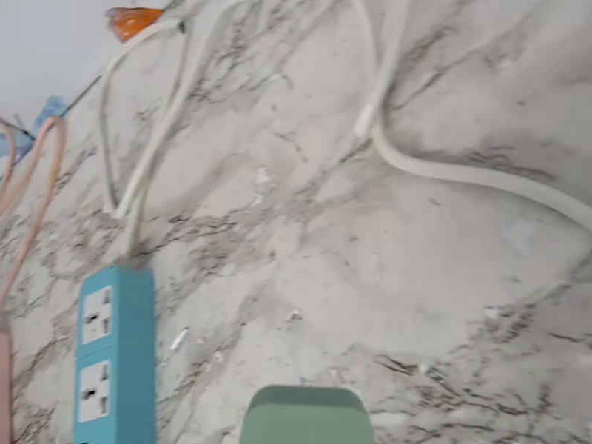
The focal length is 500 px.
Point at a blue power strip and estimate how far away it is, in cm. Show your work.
Location: (115, 371)
Endpoints: (74, 398), (155, 398)
Size in the image = 155 - 74 = 81 px
Actual size ≈ 5.6 cm
Distance = focal length * actual size / size in the image = 500 * 5.6 / 81 = 34.6 cm
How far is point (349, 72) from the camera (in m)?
0.30
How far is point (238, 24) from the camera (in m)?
0.38
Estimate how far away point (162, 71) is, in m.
0.43
